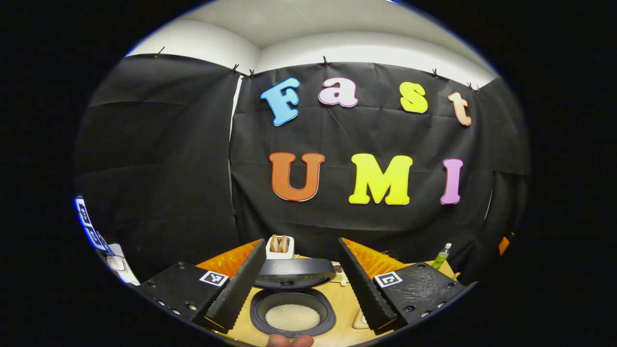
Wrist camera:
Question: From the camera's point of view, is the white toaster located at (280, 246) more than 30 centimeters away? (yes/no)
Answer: Yes.

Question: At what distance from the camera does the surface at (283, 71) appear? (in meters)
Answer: 0.807 meters from the camera.

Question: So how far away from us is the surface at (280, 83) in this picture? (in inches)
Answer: Around 32.1 inches.

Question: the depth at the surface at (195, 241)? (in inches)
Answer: 24.7 inches from the camera.

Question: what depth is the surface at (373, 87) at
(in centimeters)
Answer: Depth: 67.3 centimeters.

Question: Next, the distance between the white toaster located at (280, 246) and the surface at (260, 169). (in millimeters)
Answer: Approximately 509 millimeters.

